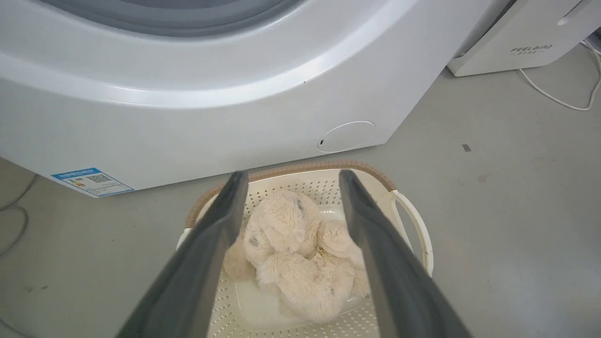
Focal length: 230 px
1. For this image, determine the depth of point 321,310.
Roughly 310 mm.
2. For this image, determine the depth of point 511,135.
Roughly 578 mm.
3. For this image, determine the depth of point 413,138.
Roughly 559 mm.
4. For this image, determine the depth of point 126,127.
Roughly 283 mm.
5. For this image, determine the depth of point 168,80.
Roughly 259 mm.
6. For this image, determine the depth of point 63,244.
Roughly 422 mm.
